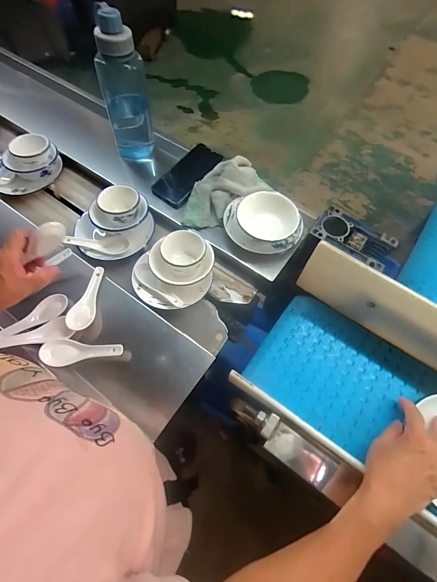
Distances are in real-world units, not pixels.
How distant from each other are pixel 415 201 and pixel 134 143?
172.7 cm

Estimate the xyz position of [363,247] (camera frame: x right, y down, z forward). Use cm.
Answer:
(26.4, -7.9, 52.3)

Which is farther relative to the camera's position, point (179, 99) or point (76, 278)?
point (179, 99)

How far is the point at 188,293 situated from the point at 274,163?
5.192 feet

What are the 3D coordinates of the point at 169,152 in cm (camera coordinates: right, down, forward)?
(-11.9, -33.5, 69.3)

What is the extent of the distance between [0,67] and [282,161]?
4.711ft

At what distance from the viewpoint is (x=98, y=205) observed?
1.772ft

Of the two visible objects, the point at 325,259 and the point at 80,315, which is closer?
the point at 325,259

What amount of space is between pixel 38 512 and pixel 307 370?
0.366 metres

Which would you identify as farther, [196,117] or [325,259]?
[196,117]

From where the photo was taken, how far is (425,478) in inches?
12.85

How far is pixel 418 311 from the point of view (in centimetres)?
38.1

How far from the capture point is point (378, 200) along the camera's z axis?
1729 mm

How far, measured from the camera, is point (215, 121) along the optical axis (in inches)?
82.12

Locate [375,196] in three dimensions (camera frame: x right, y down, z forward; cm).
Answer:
(95.8, -57.8, 175.0)

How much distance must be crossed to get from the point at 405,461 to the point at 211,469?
0.878 metres

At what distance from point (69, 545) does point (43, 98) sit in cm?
141.1

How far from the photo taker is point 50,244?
0.418 m

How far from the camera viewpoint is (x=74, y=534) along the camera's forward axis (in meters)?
0.184

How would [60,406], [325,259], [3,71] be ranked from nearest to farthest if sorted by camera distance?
[60,406]
[325,259]
[3,71]

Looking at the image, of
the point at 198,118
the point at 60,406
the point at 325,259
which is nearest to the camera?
the point at 60,406

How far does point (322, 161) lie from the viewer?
1930 mm

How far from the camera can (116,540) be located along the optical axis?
20.8cm
